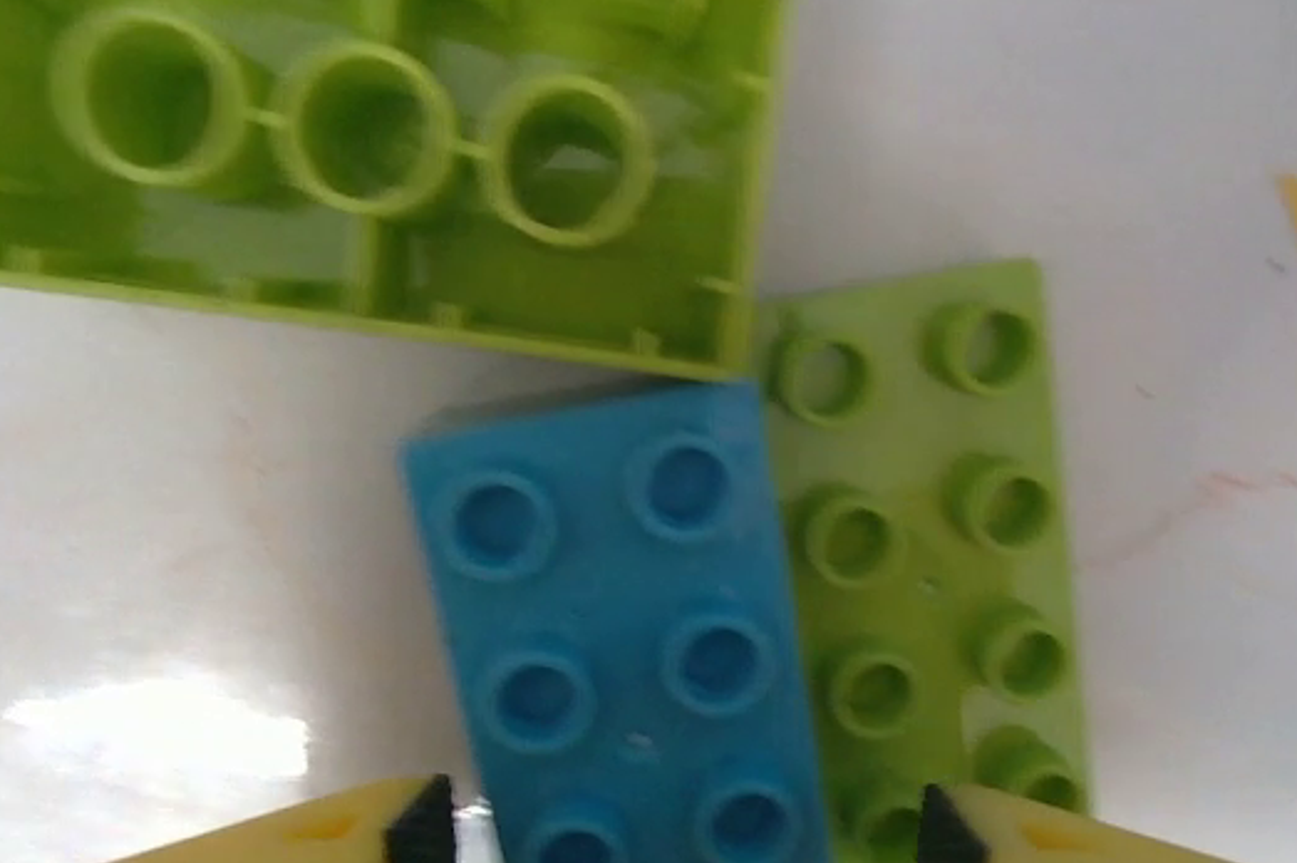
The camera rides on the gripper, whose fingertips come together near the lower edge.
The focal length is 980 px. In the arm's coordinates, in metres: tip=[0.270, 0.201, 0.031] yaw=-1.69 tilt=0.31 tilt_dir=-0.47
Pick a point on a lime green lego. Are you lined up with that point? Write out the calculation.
Lime green lego: at (928, 559)
Where the gripper would land: (688, 829)
Offset right in the image ≈ 0.024 m
Offset up in the image ≈ 0.024 m
Image right, in the arm's axes = (cos(yaw), sin(yaw)) = (cos(-1.69), sin(-1.69)) = (-0.119, -0.993)
Image up, in the arm's axes = (-sin(yaw), cos(yaw)) = (0.993, -0.119)
Move = offset right * image right + offset up * image up = 0.024 * (-0.119, -0.993) + 0.024 * (0.993, -0.119) = (0.021, -0.027) m
New position = tip + move = (0.270, 0.201) + (0.021, -0.027) = (0.291, 0.174) m
Length of the move = sqrt(0.021^2 + (-0.027)^2) = 0.034 m
Lined up (within 0.02 m)? 0.034 >= 0.02, so no
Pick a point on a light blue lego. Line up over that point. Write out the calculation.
Light blue lego: at (633, 708)
Where the gripper would land: (688, 829)
Offset right in the image ≈ -0.006 m
Offset up in the image ≈ 0.014 m
Image right, in the arm's axes = (cos(yaw), sin(yaw)) = (cos(-1.69), sin(-1.69)) = (-0.119, -0.993)
Image up, in the arm's axes = (-sin(yaw), cos(yaw)) = (0.993, -0.119)
Move = offset right * image right + offset up * image up = -0.006 * (-0.119, -0.993) + 0.014 * (0.993, -0.119) = (0.015, 0.004) m
New position = tip + move = (0.270, 0.201) + (0.015, 0.004) = (0.285, 0.205) m
Length of the move = sqrt(0.015^2 + 0.004^2) = 0.016 m
Lined up already (within 0.02 m)? 0.016 < 0.02, so yes
